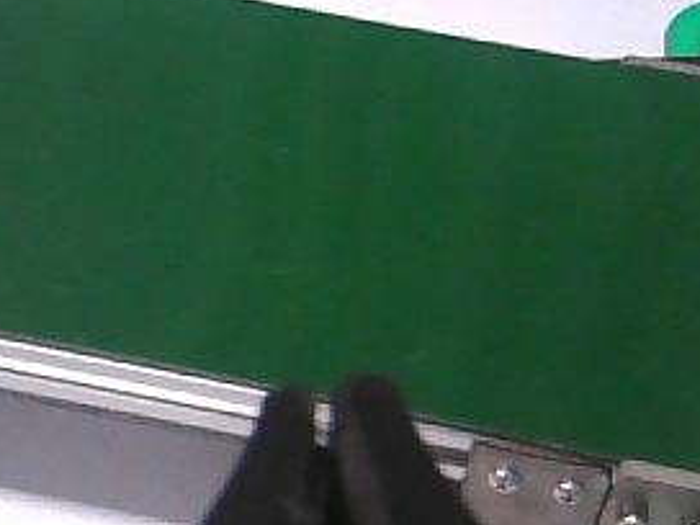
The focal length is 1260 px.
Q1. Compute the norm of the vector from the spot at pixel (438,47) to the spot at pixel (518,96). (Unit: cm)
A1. about 3.1 cm

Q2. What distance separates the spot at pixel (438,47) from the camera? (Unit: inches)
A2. about 15.6 in

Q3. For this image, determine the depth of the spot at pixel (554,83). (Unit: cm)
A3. about 38.9 cm

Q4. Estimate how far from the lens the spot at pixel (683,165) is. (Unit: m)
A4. about 0.371 m

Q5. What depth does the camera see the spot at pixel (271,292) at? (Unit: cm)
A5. about 32.7 cm

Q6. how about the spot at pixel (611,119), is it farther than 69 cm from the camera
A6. no

